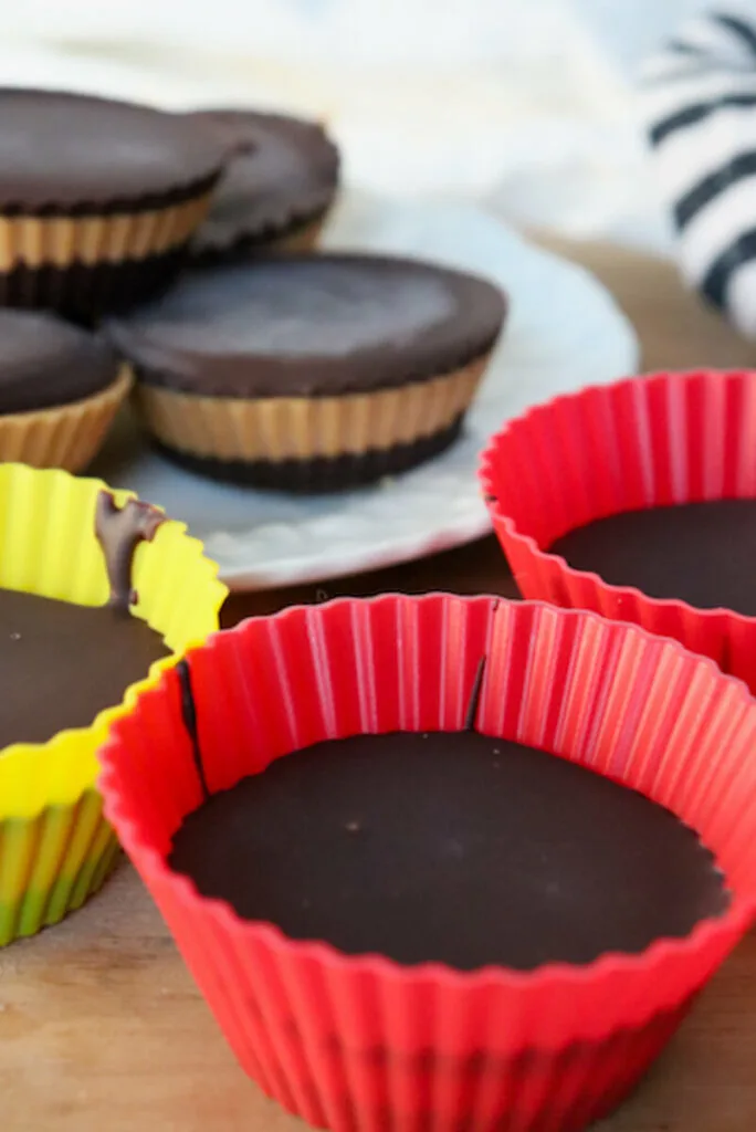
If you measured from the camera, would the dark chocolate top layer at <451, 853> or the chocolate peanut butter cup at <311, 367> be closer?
The dark chocolate top layer
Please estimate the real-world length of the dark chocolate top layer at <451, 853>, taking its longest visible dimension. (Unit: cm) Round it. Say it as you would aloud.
Six centimetres
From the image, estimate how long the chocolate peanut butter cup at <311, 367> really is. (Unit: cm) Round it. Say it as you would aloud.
Five centimetres
